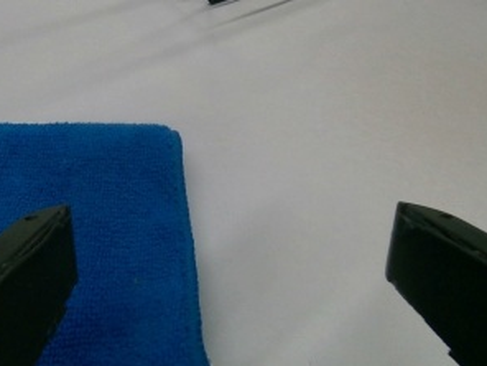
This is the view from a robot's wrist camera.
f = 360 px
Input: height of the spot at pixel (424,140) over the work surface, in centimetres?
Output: Its height is 0.0cm.
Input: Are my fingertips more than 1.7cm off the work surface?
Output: Yes
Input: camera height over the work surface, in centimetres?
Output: It's 13.4cm up.
